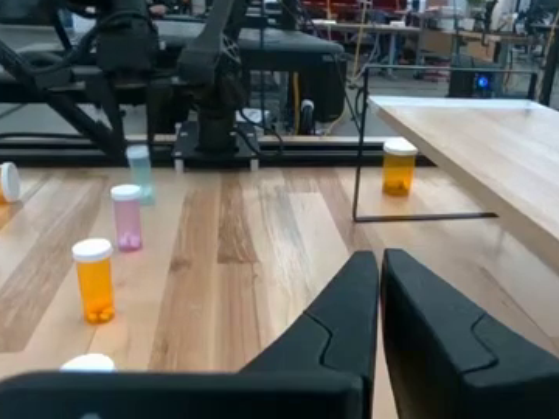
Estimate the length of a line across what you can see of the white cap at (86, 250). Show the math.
Actual size ≈ 2.5 cm
Edges: (74, 253), (110, 247)
Size in pixels = √((110 - 74)² + (253 - 247)²) = 36 px
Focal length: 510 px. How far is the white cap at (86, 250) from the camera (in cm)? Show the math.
Depth = focal length × actual size / size in pixels = 510 × 2.5 / 36 = 35.4 cm
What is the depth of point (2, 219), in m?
0.538
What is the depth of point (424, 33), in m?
3.876
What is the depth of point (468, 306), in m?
0.077
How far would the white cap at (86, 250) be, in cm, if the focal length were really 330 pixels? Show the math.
Depth = focal length × actual size / size in pixels = 330 × 2.5 / 36 = 22.9 cm
